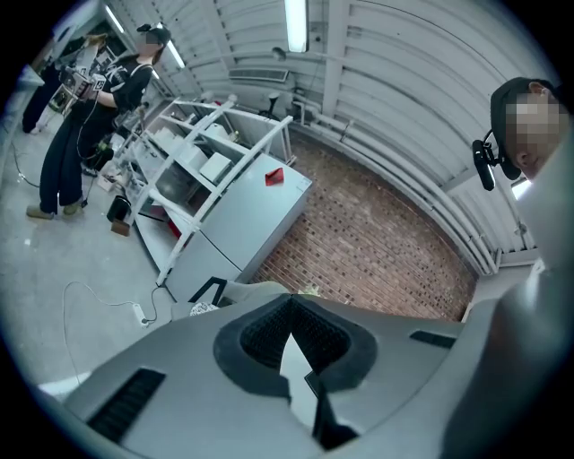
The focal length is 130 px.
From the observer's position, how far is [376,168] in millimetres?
1530

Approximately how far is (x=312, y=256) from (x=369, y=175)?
138.7 cm

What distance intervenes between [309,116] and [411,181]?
1620mm

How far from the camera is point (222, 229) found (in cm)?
99.3

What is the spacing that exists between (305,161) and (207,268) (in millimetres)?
1740

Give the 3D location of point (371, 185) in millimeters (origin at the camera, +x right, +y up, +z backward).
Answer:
(1141, 581, -1641)

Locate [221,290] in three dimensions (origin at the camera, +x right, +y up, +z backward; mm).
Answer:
(-417, -390, -747)

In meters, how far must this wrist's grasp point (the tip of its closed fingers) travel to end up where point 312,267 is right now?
1.448

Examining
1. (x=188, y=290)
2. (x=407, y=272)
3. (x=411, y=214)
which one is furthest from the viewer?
(x=411, y=214)

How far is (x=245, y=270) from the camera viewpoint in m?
0.976

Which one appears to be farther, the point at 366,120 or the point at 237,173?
the point at 366,120

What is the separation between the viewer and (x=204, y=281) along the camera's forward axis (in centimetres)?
92.5

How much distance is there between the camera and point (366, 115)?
4.430ft

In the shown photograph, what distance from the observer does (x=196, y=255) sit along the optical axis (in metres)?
0.969

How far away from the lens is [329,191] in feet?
5.452

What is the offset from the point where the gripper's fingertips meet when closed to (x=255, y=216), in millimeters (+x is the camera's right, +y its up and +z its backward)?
(-256, 135, -883)

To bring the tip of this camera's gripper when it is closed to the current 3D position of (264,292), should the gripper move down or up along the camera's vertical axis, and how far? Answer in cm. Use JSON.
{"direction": "down", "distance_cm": 37.3}

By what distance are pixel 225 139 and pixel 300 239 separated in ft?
4.429

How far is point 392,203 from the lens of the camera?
1.562 metres

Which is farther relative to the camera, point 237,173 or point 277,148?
point 277,148

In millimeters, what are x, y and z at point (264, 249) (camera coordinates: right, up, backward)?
(-200, -184, -1097)

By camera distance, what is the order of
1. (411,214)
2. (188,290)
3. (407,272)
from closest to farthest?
(188,290), (407,272), (411,214)

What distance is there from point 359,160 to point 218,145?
73.11 inches

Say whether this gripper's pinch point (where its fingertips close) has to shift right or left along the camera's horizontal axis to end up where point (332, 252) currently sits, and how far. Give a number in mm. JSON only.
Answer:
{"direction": "right", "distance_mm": 495}

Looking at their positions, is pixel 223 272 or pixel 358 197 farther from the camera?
pixel 358 197

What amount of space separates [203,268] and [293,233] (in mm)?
1003

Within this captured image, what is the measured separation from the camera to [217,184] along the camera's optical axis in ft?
3.735
